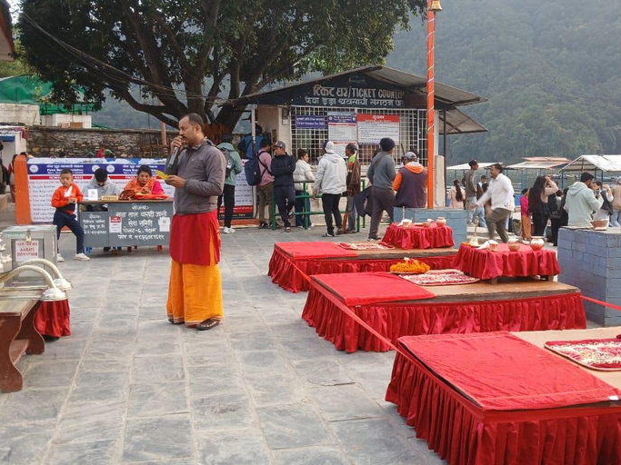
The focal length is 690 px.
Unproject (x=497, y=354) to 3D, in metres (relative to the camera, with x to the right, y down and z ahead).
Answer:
(1.04, 0.68, 3.82)

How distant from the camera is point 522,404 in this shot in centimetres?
304

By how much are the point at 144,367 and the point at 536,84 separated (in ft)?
158

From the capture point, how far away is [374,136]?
1484 centimetres

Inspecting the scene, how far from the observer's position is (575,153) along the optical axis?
43.2 metres

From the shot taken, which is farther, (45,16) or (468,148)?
(468,148)

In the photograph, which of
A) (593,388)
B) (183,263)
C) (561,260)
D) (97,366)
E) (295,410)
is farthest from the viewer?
(561,260)

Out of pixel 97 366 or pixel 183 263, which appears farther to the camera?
pixel 183 263

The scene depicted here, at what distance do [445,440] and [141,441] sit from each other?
1583mm

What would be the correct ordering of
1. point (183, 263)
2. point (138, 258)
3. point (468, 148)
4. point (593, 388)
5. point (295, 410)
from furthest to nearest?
point (468, 148), point (138, 258), point (183, 263), point (295, 410), point (593, 388)

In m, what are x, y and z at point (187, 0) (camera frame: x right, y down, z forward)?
(-2.75, -5.20, 15.31)

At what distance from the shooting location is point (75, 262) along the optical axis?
31.9 feet

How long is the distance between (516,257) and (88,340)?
12.5 ft

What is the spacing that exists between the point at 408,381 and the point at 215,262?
2521mm

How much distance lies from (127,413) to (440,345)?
6.15ft

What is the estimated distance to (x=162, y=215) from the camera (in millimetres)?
10275

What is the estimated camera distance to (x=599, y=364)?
11.9ft

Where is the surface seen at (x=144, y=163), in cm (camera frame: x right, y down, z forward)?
(-316, -130, 1296)

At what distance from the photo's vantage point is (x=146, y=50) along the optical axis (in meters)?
17.1

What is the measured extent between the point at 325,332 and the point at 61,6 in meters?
13.9

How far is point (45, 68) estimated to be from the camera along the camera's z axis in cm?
1809

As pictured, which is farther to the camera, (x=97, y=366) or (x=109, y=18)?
(x=109, y=18)

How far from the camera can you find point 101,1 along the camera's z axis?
16.1 metres
